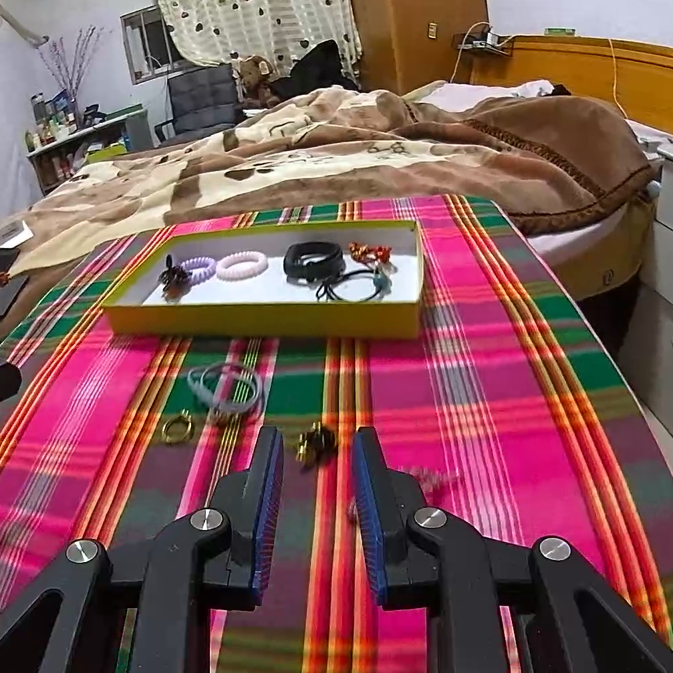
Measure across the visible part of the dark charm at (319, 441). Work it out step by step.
Actual size ≈ 2.4 cm
Opposite edges: (296, 454), (335, 434)
Size in pixels = √((335 - 296)² + (454 - 434)²) = 44 px
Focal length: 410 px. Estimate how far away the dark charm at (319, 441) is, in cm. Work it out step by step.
Depth = focal length · actual size / size in pixels = 410 · 2.4 / 44 = 22.4 cm
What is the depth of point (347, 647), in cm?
13.8
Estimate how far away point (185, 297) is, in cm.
39.3
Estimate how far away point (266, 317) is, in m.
0.308
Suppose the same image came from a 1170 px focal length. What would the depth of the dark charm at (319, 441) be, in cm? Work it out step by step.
Depth = focal length · actual size / size in pixels = 1170 · 2.4 / 44 = 63.8 cm
